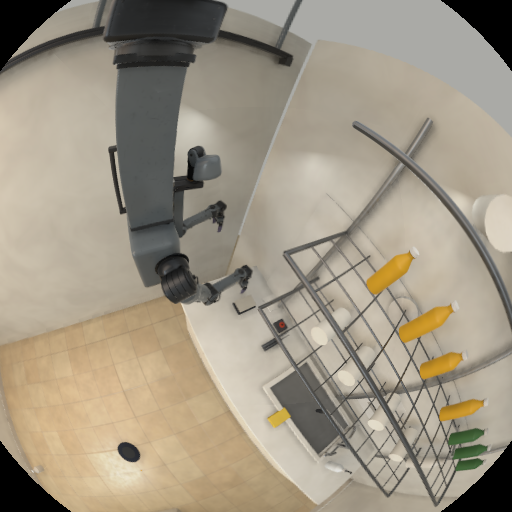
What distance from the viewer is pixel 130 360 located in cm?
153.2

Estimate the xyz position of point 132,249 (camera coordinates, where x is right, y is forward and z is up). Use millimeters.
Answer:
(-380, 501, 20)

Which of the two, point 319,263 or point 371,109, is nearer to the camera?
point 371,109

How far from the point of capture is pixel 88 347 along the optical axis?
1390mm

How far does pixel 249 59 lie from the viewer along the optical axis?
0.608 m

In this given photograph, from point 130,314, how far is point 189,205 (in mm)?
1550

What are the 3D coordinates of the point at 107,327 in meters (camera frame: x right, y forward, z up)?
(-1.726, 1.628, -0.831)

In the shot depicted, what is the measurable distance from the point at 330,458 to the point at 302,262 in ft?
4.985

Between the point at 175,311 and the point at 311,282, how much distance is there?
5.636 ft

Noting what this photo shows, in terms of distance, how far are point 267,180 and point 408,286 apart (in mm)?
1036

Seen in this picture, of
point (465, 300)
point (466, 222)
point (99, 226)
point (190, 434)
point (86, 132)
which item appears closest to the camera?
point (466, 222)

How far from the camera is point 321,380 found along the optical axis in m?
1.125

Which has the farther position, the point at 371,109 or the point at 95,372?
the point at 95,372

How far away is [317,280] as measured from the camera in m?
1.042

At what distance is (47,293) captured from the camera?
0.933 metres

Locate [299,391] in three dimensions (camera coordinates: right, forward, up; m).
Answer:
(0.301, 1.060, -0.937)

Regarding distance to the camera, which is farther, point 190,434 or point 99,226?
point 190,434

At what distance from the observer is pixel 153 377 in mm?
1521

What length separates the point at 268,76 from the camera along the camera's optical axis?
0.737m

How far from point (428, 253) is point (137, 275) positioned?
2074 mm

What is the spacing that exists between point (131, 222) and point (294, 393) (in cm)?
134.4

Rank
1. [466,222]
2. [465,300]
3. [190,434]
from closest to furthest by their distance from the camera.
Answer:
[466,222] < [465,300] < [190,434]

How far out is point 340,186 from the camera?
0.790 metres
